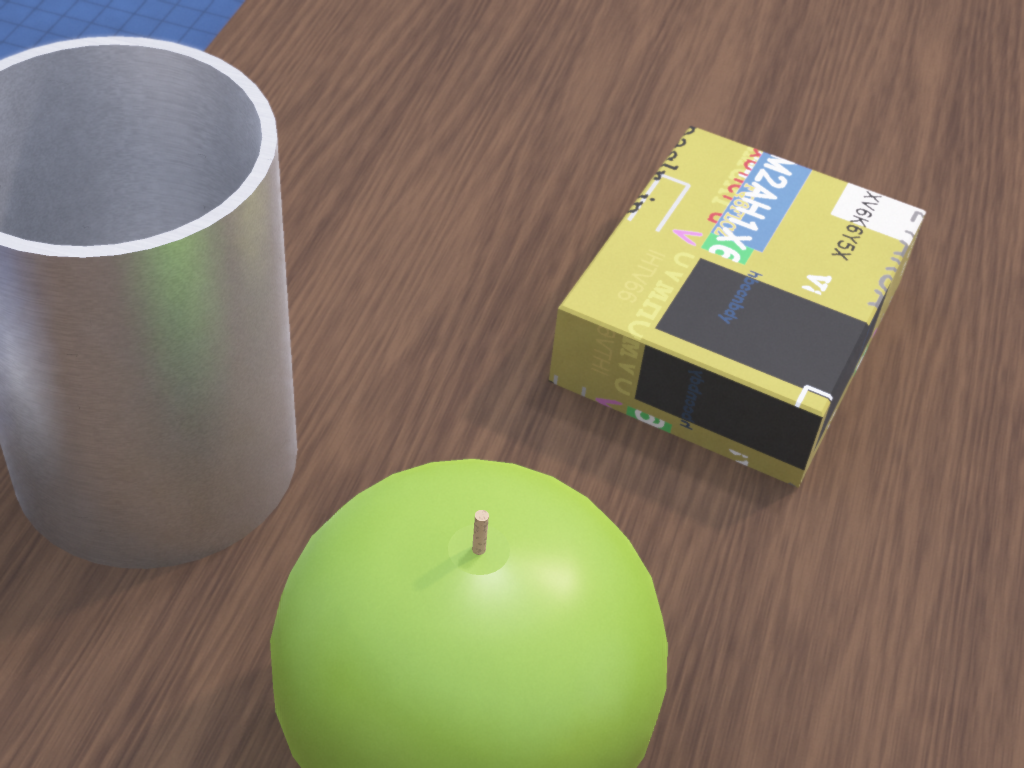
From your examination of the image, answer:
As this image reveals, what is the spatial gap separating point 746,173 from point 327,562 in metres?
0.194

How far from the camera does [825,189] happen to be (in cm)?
40.8

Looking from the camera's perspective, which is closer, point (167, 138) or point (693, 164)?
point (167, 138)

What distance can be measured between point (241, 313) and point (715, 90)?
23.7 centimetres

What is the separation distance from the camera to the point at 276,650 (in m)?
0.279

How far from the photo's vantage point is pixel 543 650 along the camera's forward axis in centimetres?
25.7

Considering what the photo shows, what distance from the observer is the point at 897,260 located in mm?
391

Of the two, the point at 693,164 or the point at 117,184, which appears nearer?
the point at 117,184

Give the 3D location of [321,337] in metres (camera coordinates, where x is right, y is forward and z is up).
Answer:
(-0.052, 0.397, 0.013)

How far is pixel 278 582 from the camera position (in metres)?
0.343

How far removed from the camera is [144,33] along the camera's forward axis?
1769mm

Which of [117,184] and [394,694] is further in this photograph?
[117,184]

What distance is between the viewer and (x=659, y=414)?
379mm

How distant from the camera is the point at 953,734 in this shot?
32.9 cm

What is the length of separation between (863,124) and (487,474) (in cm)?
25.1

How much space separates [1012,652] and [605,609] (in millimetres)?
130

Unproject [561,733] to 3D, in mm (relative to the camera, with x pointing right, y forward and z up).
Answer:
(9, 258, -62)
